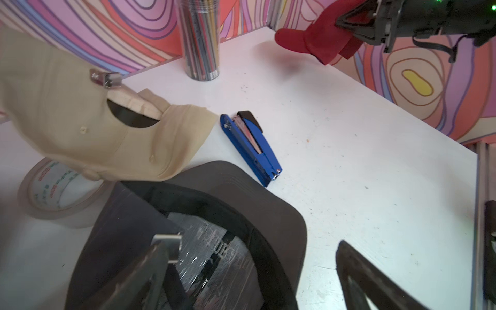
<question>Counting pixel rows from the top of the image, which of the blue stapler or the flat silver buckle has the higher row index?</question>
<answer>the flat silver buckle</answer>
<question>With only the camera's flash lighting them and equally reflective surfaces, which should I tell someone will look brighter, the blue stapler or the beige cap @ [80, 121]?</question>
<answer>the beige cap</answer>
<question>If the robot clears objects from left to right in the image, which does it pick first, the dark cap @ [235, 187] or the beige cap @ [80, 121]?</question>
<answer>the beige cap</answer>
<question>Suppose the blue stapler is pushed on its right side, camera view. Does it slide toward the flat silver buckle?</question>
<answer>yes</answer>
<question>Explaining to a person looking back at the camera: is the beige cap @ [80, 121] on their right or left relative to the blue stapler?</question>
<answer>right</answer>
<question>Suppose a haze effect is added that grows stronger toward the top of the picture; which of the flat silver buckle or the dark cap @ [235, 187] looks hazier?</question>
<answer>the dark cap</answer>
